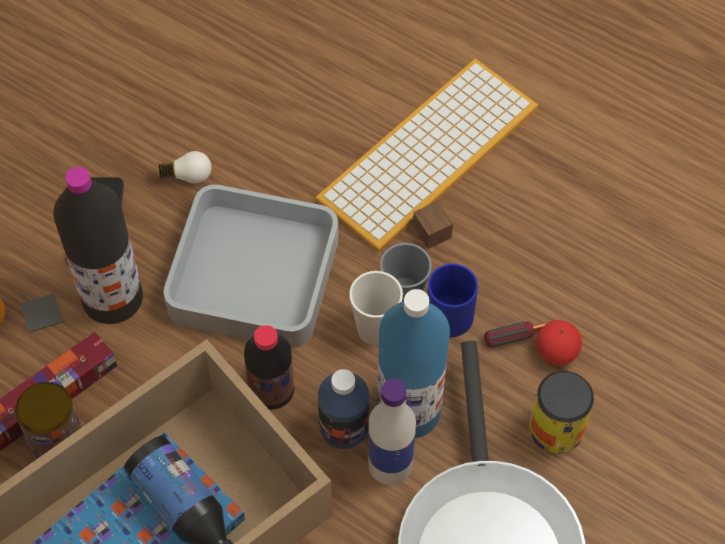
1. Is the separation between the block at 433,224 and the camera under 5 metres?
yes
2. How much distance lies between the bin at 251,264 and the bottle at 98,248, point to point? Tell me briefly.
Approximately 0.29 metres.
3. How far is it from the block at 433,224 over to the point at 716,169? Tell me briefly.
Estimated: 0.45 metres.
4. depth from camera for the bottle at 98,248
Tell me briefly.
Somewhere near 1.97 metres.
5. How far are the point at 195,76 and the point at 492,120 from each other? Tell me briefly.
0.47 metres
6. Using depth, how far is the point at 506,520 from the point at 93,335? Tell me briefly.
Close to 0.62 metres.
7. The point at 243,481 to the point at 134,437, how far? Tell me briefly.
Just about 0.16 metres.
8. What depth does the camera see the point at 93,335 at? Tell me briefly.
About 2.09 metres from the camera.
